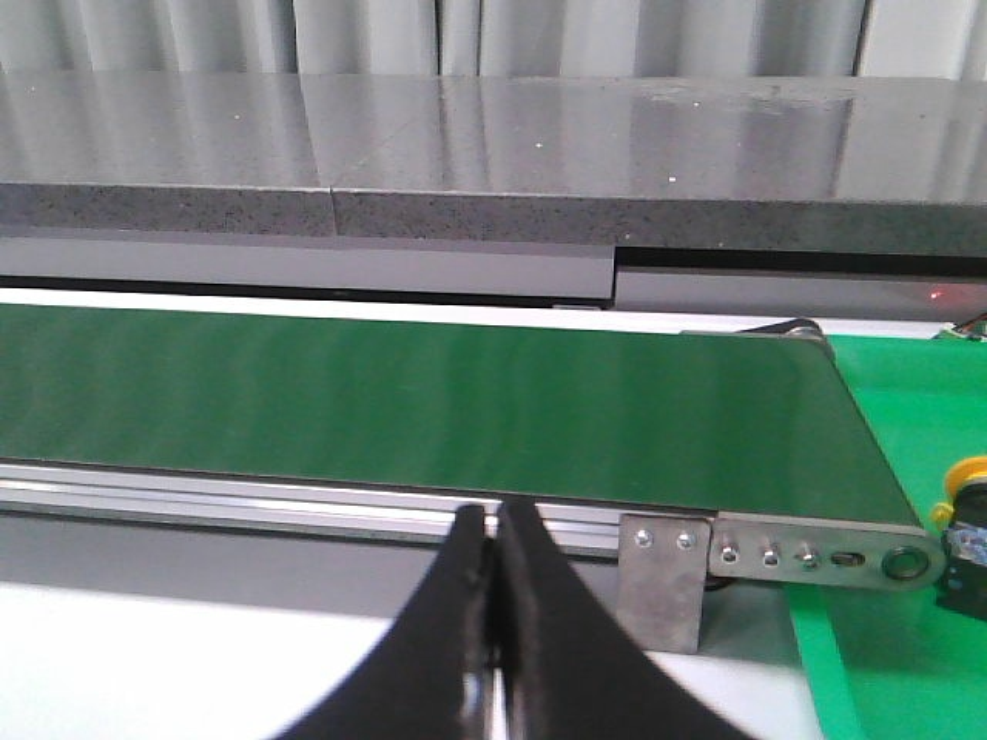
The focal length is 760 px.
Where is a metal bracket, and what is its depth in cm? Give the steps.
Pixel: (663, 554)
Edges: (620, 580), (704, 585)
Size in the image = √((704 - 620)² + (585 - 580)²) = 84 px
True size ≈ 3.3 cm
Depth = focal length × true size / size in the image = 760 × 3.3 / 84 = 29.9 cm
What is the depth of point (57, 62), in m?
1.186
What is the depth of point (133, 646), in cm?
32.8
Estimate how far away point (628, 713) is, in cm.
6.4
